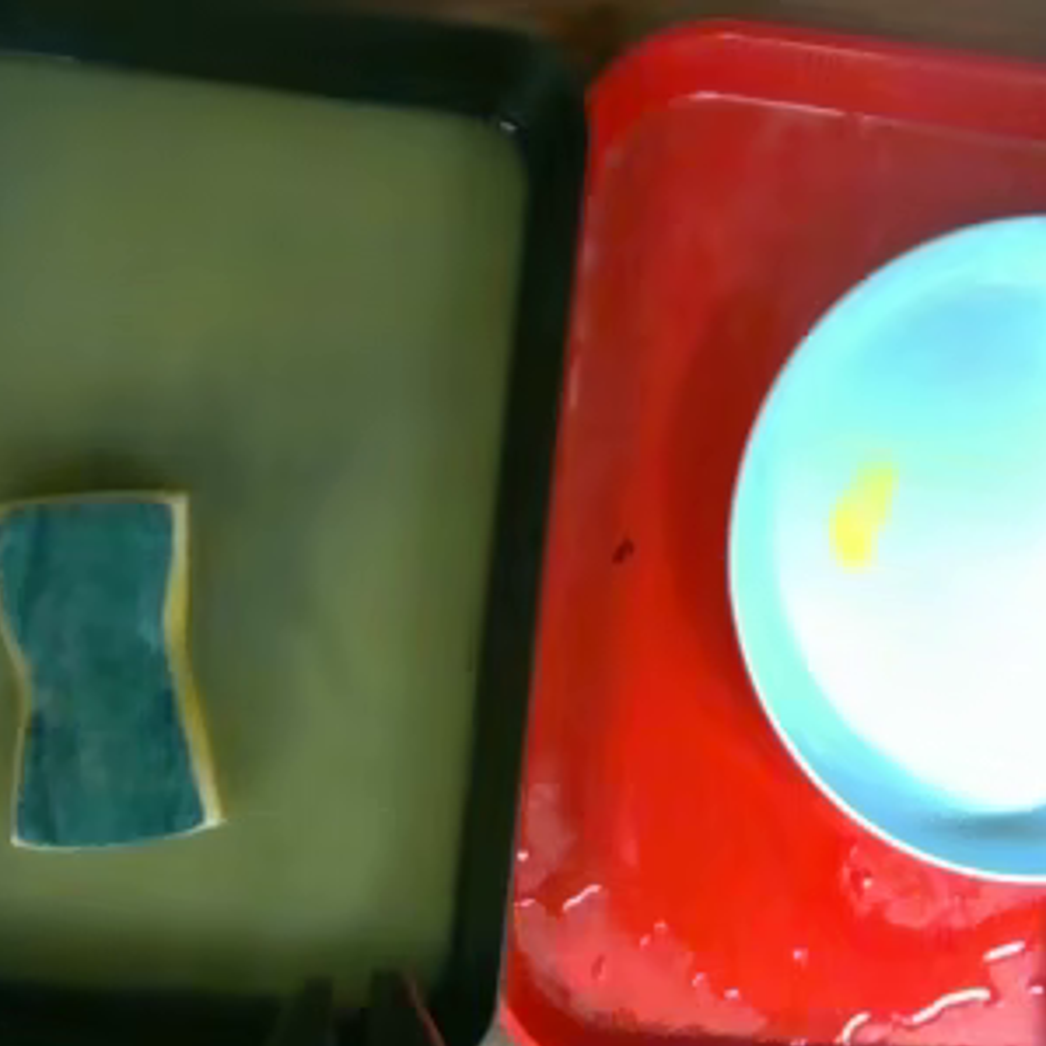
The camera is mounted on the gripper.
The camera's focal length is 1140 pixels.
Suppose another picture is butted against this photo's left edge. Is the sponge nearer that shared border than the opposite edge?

yes

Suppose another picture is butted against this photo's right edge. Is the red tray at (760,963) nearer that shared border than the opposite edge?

yes

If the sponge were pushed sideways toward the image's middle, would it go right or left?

right

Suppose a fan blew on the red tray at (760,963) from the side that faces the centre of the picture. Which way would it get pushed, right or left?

right

